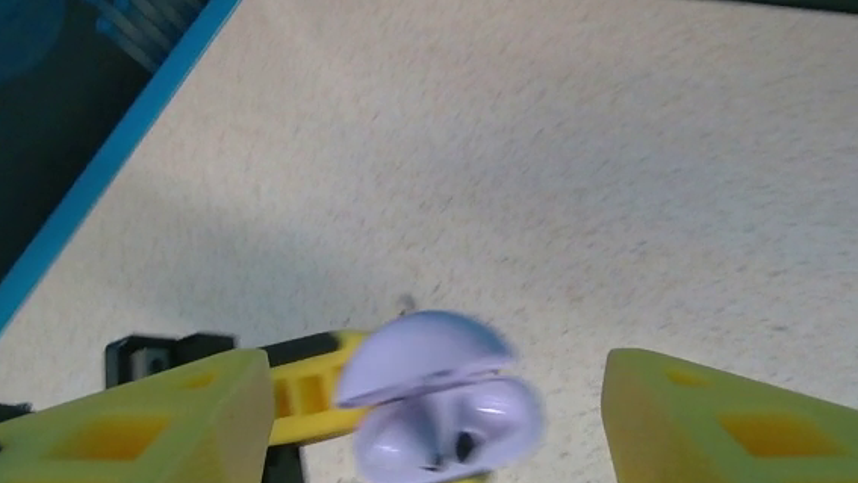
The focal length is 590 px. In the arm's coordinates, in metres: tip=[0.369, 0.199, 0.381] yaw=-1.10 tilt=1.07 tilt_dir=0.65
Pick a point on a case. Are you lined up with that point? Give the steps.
Case: pixel (441, 412)
Spot straight below the gripper: (523, 438)
Gap right in the image ≈ -0.019 m
Gap up in the image ≈ 0.005 m
Image right, in the arm's axes = (cos(yaw), sin(yaw)) = (cos(-1.10), sin(-1.10)) = (0.454, -0.891)
Image up, in the arm's axes = (-sin(yaw), cos(yaw)) = (0.891, 0.454)
Move = gap right × image right + gap up × image up = -0.019 × (0.454, -0.891) + 0.005 × (0.891, 0.454) = (-0.004, 0.019) m
New position = tip + move = (0.369, 0.199) + (-0.004, 0.019) = (0.365, 0.218) m
Length of the move = √((-0.004)² + 0.019²) = 0.019 m
Lined up (within 0.02 m)? 0.019 < 0.02, so yes
